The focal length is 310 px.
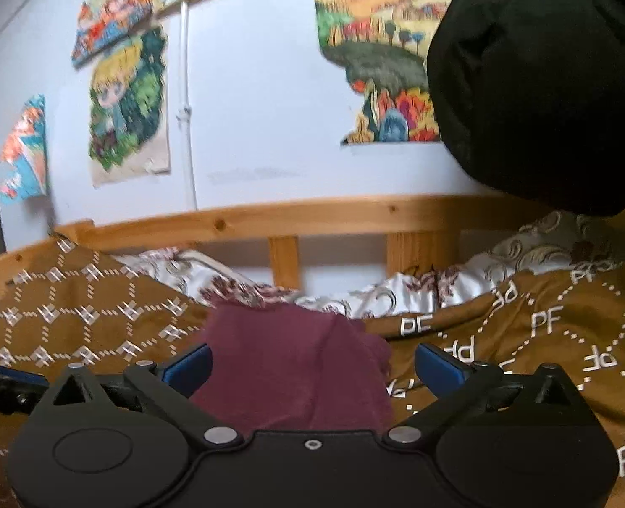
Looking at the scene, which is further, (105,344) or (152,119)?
(152,119)

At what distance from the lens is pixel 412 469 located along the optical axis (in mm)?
45

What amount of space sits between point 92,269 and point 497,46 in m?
0.598

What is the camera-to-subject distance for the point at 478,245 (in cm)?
44.4

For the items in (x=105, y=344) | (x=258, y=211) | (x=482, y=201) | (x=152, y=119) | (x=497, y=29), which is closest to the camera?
(x=497, y=29)

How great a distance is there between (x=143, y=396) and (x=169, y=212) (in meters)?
0.607

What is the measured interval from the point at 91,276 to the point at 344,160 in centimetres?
46.8

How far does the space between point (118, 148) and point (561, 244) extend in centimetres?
82.5

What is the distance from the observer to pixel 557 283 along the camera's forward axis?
0.742 feet

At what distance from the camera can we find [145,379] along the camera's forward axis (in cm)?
7.5

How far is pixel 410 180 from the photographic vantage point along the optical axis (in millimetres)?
503

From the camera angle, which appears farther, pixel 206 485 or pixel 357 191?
pixel 357 191

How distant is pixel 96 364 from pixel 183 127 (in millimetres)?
460

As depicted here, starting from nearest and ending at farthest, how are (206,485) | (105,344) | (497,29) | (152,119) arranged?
(206,485) < (497,29) < (105,344) < (152,119)

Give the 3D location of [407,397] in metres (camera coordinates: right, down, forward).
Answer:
(0.082, 0.123, 0.242)

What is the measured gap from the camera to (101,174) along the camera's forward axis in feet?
2.010

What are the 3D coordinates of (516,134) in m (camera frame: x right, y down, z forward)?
(0.159, -0.096, 0.195)

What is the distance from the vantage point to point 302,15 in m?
0.459

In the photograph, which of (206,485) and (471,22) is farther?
(471,22)

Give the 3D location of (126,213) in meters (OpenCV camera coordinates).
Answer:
(-0.424, -0.097, 0.623)

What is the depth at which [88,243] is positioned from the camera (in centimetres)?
58.5

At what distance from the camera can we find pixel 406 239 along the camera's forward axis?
46.7 cm

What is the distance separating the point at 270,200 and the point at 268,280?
0.143 metres
